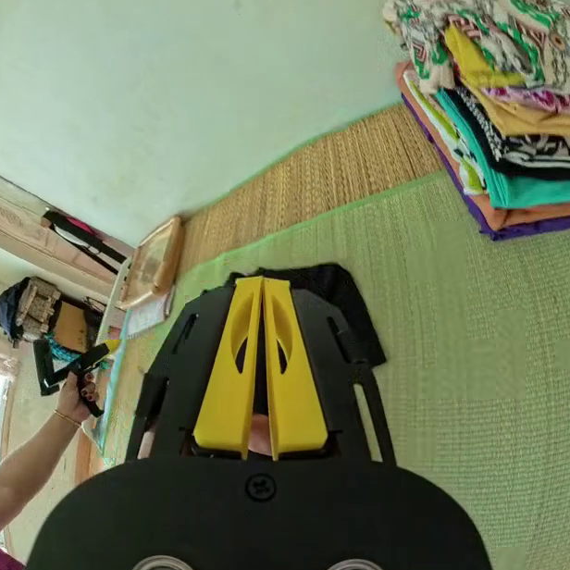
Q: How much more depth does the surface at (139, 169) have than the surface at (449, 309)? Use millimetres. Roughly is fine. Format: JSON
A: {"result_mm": 463}
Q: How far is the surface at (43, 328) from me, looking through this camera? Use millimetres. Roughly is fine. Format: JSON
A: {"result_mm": 1583}
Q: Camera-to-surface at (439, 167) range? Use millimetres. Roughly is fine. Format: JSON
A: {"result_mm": 415}
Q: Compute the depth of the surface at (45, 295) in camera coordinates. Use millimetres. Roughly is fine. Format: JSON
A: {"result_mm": 1662}
